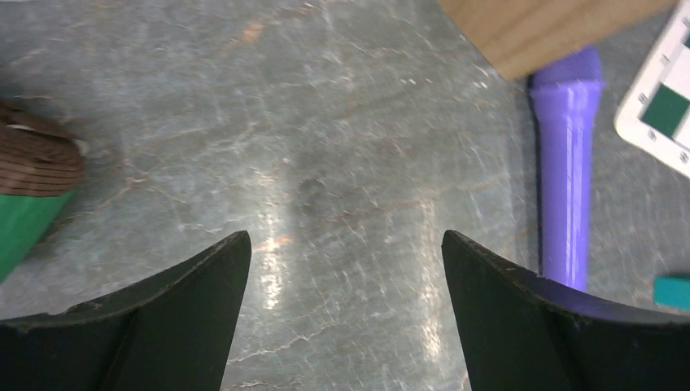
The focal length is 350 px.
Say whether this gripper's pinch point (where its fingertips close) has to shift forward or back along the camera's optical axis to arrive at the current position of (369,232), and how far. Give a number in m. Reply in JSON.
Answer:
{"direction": "forward", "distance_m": 0.146}

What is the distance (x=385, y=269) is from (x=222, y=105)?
0.617 ft

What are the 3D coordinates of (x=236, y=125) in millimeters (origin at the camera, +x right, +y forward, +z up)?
(-92, 281, 58)

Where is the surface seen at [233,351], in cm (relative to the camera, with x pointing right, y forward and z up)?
(-9.8, 29.4, -12.9)

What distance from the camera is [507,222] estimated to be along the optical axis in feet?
0.99

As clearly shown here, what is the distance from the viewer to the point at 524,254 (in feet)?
1.00

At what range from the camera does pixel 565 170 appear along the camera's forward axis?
0.884 ft

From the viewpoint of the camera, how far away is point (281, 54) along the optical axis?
28.0cm

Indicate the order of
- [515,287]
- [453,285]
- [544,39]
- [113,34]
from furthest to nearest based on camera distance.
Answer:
[113,34] > [544,39] > [453,285] > [515,287]

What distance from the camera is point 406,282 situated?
0.30m

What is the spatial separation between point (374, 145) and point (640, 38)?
0.25m

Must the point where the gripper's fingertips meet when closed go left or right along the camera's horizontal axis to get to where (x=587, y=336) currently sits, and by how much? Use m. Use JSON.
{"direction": "right", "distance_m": 0.043}

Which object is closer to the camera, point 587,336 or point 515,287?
point 587,336

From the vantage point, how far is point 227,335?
12.0 cm

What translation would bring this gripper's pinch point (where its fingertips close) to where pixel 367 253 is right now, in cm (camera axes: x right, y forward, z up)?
(1.6, 14.7, -2.9)

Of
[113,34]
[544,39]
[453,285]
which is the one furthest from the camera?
[113,34]

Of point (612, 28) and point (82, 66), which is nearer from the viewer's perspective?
point (612, 28)

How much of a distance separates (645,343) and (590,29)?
20.7 cm

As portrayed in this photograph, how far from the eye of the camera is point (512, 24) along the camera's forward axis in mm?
239

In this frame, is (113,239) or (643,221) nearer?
(113,239)

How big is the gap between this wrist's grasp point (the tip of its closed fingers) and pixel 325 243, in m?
0.15

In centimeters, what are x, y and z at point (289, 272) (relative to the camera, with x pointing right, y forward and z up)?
(-5.1, 29.3, -6.2)

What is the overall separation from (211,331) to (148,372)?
0.03 metres

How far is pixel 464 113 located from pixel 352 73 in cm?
9.8

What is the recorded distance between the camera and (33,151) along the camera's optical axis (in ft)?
0.70

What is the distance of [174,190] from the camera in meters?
0.28

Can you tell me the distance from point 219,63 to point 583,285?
0.34 meters
